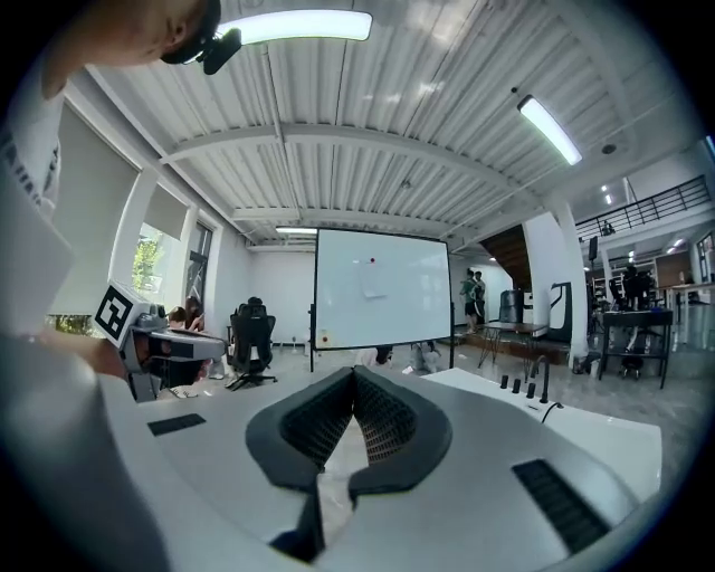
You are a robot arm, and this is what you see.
Weighing point x=448, y=291 against point x=283, y=263 for camera distance, the nearer is point x=448, y=291.
The distance of point x=448, y=291 from point x=297, y=141 is about 212 cm.
The vector from point x=489, y=277 to point x=283, y=263 has a length of 653 cm.
